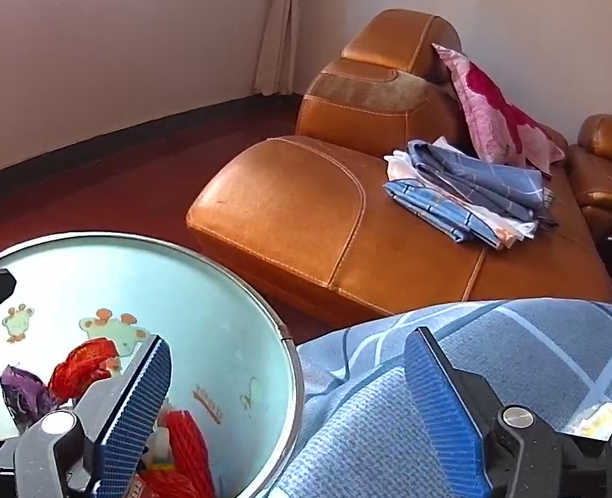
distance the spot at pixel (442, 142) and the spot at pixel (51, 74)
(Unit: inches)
Around 55.3 inches, point to point.
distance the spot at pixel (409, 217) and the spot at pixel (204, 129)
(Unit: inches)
Around 64.6 inches, point to point.
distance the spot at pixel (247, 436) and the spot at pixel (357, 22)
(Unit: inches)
Around 104.2 inches, point to point.
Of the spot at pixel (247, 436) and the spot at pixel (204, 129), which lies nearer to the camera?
It's the spot at pixel (247, 436).
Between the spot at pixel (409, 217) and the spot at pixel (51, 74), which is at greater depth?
That's the spot at pixel (51, 74).
